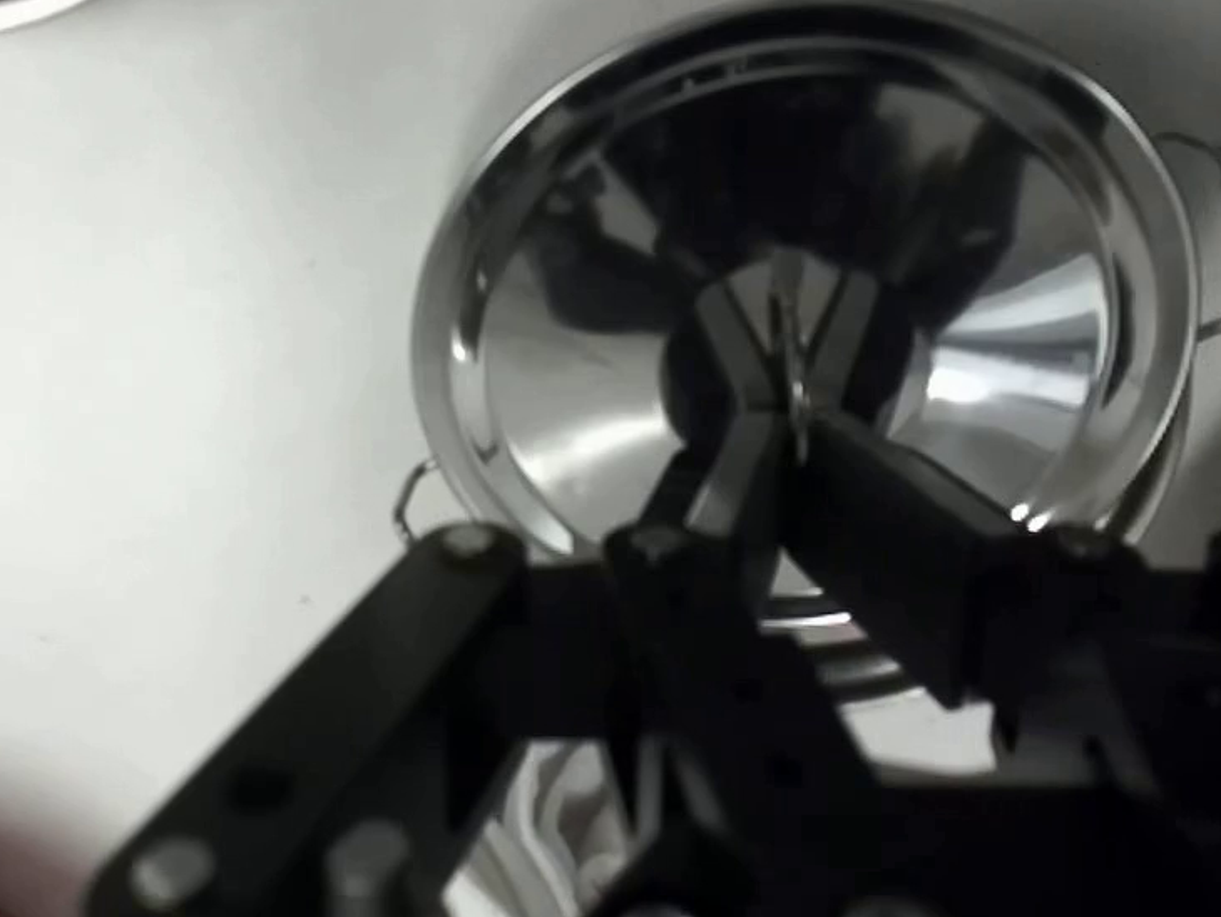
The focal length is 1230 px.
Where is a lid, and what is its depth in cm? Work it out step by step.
Location: (832, 173)
Endpoints: (420, 289), (1194, 250)
Size in the image = sqrt((1194 - 420)^2 + (289 - 250)^2) = 775 px
Actual size: about 11.4 cm
Depth = focal length * actual size / size in the image = 1230 * 11.4 / 775 = 18.1 cm
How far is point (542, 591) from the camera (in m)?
0.12
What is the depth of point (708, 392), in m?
0.18
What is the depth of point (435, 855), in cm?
11.3
